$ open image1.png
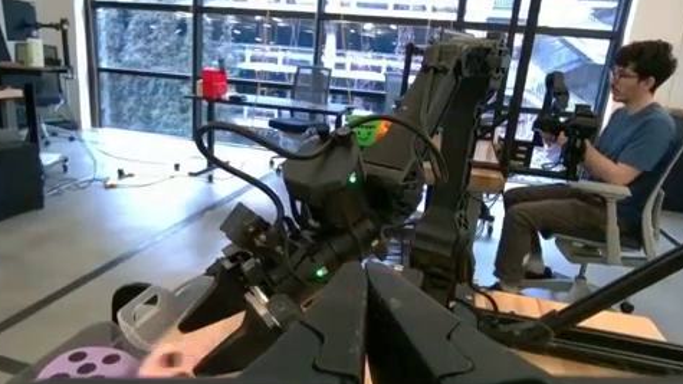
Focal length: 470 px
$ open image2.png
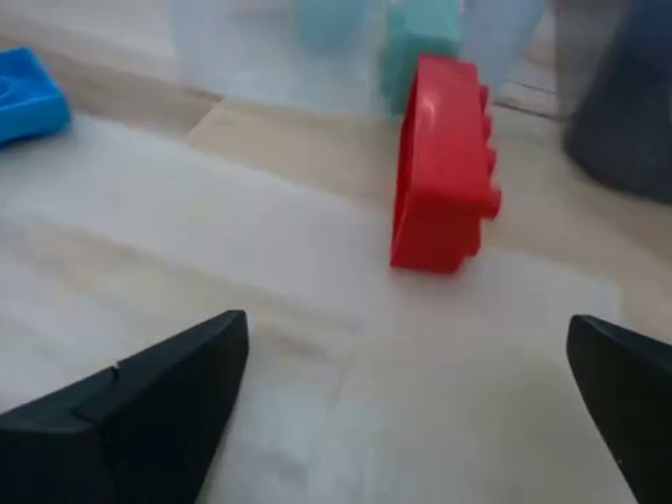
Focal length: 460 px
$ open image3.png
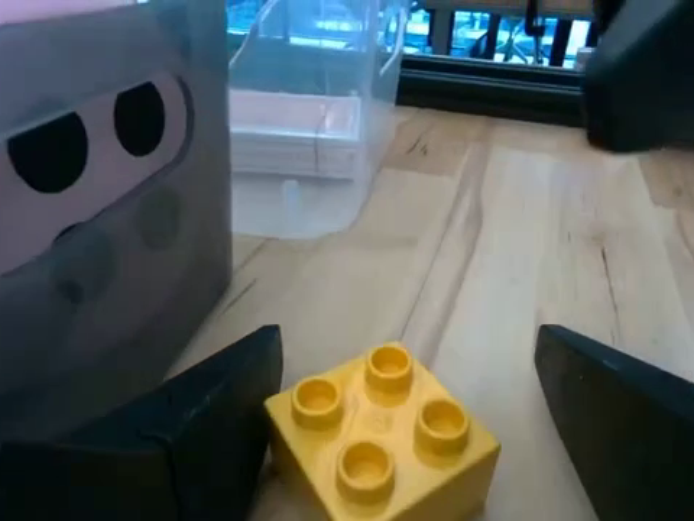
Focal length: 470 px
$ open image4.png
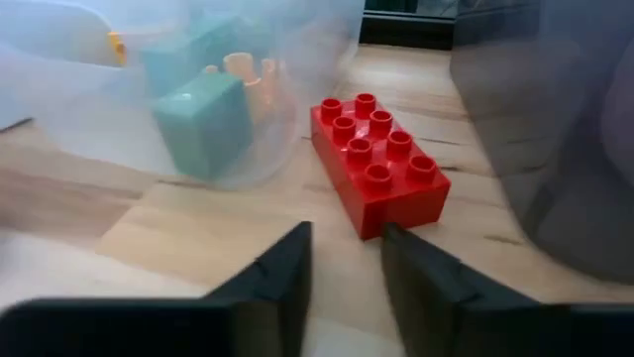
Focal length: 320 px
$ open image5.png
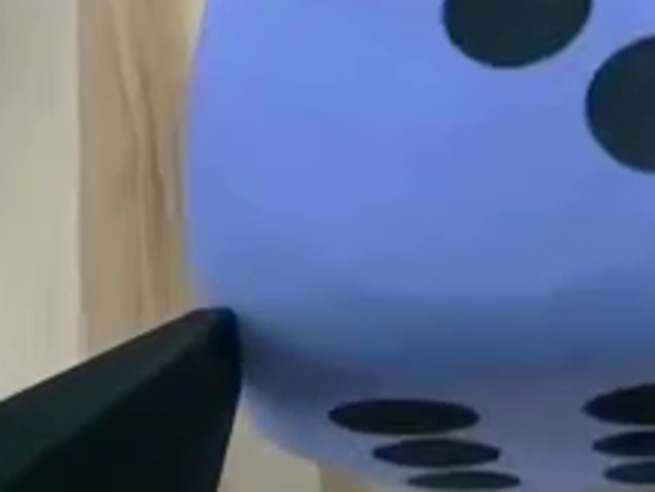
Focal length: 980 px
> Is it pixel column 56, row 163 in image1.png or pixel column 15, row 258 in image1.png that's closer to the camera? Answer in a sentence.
In the depth comparison of pixel column 56, row 163 in image1.png and pixel column 15, row 258 in image1.png, the closer one is pixel column 15, row 258 in image1.png.
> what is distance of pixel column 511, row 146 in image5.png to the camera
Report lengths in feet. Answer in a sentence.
The range from the camera to pixel column 511, row 146 in image5.png is 0.3 ft.
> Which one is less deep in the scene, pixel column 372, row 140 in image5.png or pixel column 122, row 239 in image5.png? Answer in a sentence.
Comparing pixel column 372, row 140 in image5.png with pixel column 122, row 239 in image5.png, the nearer to the camera is pixel column 372, row 140 in image5.png.
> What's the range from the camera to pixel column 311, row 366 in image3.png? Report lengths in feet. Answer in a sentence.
The distance between the lens and pixel column 311, row 366 in image3.png is 0.4 ft.
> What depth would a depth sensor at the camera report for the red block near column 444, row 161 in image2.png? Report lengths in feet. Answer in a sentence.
The range from the camera to the red block near column 444, row 161 in image2.png is 0.4 ft.
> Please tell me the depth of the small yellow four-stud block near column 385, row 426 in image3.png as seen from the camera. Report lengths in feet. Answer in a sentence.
In camera coordinates, the small yellow four-stud block near column 385, row 426 in image3.png has a depth of 0.3 ft.
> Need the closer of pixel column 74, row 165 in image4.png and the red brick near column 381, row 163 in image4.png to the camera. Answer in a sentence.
Comparing pixel column 74, row 165 in image4.png and the red brick near column 381, row 163 in image4.png, the smaller distance from the camera belongs to the red brick near column 381, row 163 in image4.png.
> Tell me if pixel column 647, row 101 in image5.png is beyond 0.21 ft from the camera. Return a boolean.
true
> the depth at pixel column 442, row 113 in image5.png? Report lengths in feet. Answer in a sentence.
The z-distance from the camera to pixel column 442, row 113 in image5.png is 0.3 ft.
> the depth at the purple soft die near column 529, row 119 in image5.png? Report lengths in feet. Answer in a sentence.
From the lens, the purple soft die near column 529, row 119 in image5.png is about 0.3 ft away.
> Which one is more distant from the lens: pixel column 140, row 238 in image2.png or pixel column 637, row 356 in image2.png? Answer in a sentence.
Depth comparison of pixel column 140, row 238 in image2.png and pixel column 637, row 356 in image2.png: the farther is pixel column 140, row 238 in image2.png.
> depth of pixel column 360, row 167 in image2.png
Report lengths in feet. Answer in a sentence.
Looking through the camera, pixel column 360, row 167 in image2.png is about 0.5 ft away.
